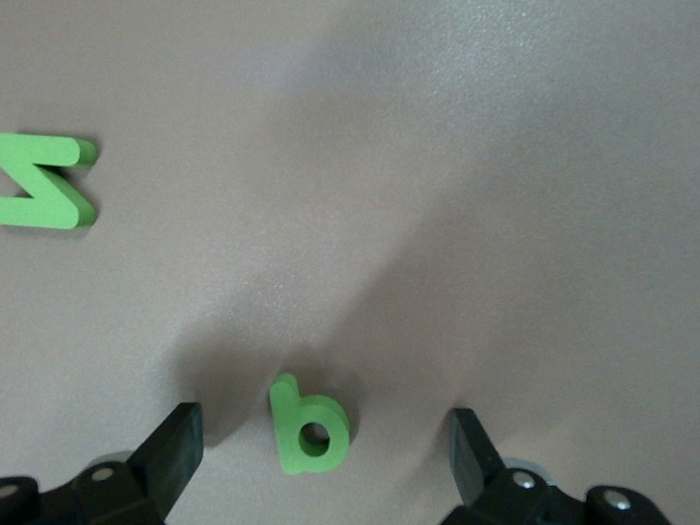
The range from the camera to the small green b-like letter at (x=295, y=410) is five inches.
